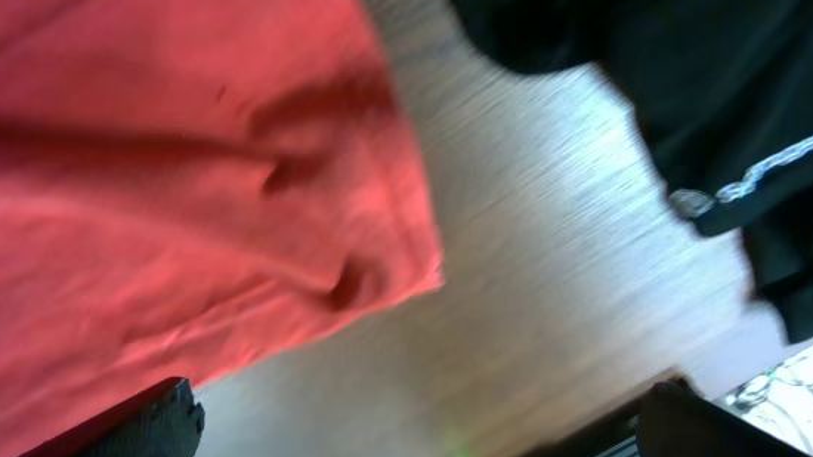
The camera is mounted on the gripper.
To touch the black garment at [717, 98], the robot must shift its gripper 0.12 m to the right, 0.04 m up and 0.13 m forward.
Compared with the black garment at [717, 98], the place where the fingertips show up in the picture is lower.
